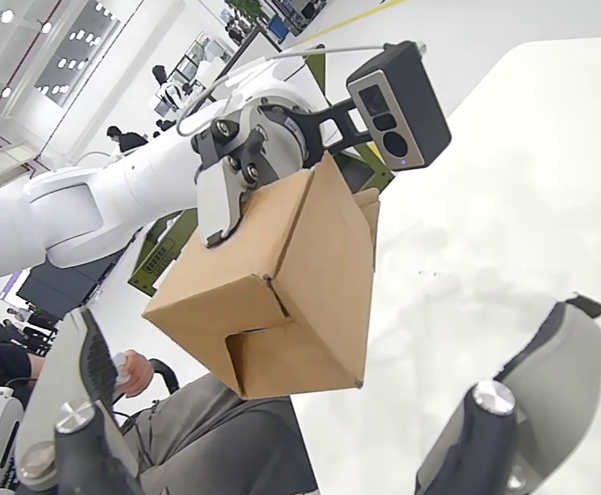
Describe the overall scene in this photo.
A white robot arm with a camera mounted near its gripper is holding a brown cardboard box beside a white surface. A seated person in dark trousers is partly visible at the lower left, and other people and equipment can be seen in the bright workspace behind. The fingers of another gripper show at the bottom of the view.

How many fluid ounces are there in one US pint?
There are 16 US fluid ounces in one US pint.

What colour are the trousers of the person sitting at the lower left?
The trousers are dark grey.

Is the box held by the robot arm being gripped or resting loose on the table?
It is being gripped by the robot arm.

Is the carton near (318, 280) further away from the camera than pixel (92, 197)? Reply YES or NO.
NO

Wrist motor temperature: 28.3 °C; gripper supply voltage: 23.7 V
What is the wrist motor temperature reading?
28.3 °C

